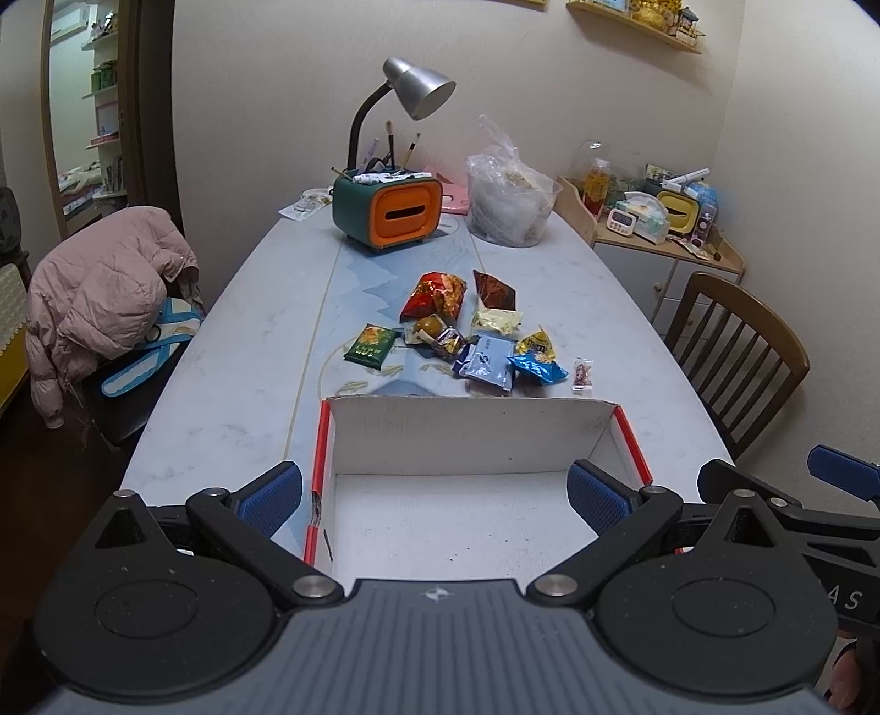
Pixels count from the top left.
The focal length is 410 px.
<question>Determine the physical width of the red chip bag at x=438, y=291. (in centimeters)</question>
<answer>8.5 centimeters</answer>
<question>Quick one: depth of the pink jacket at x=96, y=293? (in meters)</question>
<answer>0.747 meters</answer>
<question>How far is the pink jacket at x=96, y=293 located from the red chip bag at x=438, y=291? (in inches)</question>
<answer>33.6 inches</answer>
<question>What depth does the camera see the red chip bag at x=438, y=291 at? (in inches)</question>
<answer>23.8 inches</answer>
